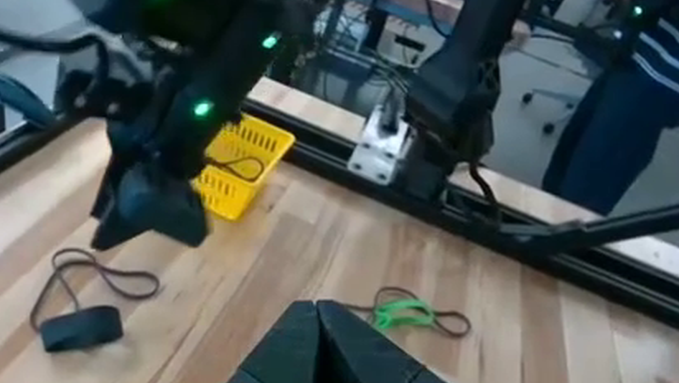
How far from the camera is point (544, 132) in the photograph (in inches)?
132.25

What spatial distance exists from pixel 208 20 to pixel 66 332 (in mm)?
223

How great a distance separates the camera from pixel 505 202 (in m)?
0.69

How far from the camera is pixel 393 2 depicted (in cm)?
156.2

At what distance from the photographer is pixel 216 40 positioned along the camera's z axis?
0.31 metres

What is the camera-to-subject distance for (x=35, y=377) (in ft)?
1.05

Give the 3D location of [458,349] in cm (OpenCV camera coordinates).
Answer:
(10.3, 13.7, 47.2)

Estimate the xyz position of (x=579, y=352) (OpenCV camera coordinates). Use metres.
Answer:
(0.223, 0.152, 0.521)

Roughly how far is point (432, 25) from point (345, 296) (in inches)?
49.65

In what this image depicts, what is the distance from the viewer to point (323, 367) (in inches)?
3.33

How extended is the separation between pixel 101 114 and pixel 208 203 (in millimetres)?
200

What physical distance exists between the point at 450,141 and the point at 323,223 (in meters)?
0.15

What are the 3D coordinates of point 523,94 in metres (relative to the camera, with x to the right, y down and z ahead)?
(1.176, -0.618, 3.709)

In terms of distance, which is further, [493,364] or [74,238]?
[493,364]

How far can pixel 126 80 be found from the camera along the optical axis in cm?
31.0

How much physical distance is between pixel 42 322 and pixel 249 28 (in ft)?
0.78

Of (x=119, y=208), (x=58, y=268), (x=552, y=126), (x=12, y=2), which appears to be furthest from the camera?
(x=552, y=126)

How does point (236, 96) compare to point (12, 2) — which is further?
point (12, 2)

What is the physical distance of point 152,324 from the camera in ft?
1.26

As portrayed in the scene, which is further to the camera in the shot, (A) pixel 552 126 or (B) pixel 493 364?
(A) pixel 552 126

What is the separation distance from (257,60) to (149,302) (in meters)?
0.20

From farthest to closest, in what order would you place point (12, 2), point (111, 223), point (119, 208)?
point (12, 2) > point (111, 223) > point (119, 208)

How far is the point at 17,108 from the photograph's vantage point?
1.630ft
